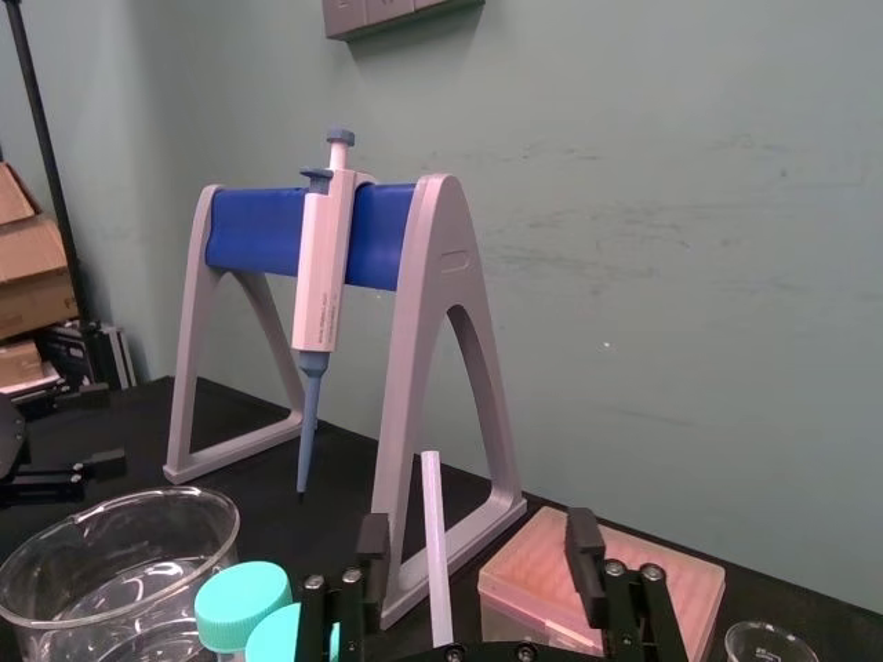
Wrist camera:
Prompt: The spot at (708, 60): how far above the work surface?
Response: 0.370 metres

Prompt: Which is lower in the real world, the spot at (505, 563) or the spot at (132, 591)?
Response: The spot at (505, 563)

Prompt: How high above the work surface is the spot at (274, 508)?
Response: 0.000 metres

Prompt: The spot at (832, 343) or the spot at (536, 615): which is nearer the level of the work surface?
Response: The spot at (536, 615)

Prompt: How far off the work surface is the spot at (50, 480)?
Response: 0.106 metres

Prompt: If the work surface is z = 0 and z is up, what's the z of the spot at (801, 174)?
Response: 0.255 metres

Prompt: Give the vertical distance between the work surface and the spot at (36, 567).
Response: 0.114 metres

